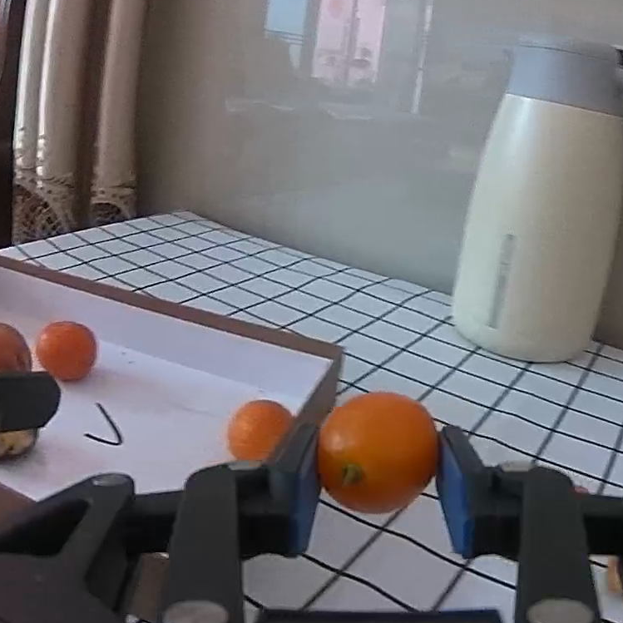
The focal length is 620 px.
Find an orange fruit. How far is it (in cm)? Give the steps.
Location: (378, 442)
Opposite edges: (378, 392), (378, 512)
Apparent size = 512 - 392 = 120 px
Actual size ≈ 2.7 cm
Distance = focal length · actual size / apparent size = 620 · 2.7 / 120 = 13.9 cm
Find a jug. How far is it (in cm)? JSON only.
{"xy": [545, 206], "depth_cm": 47.2}
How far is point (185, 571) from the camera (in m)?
0.065
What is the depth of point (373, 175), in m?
0.677
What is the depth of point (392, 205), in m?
0.671
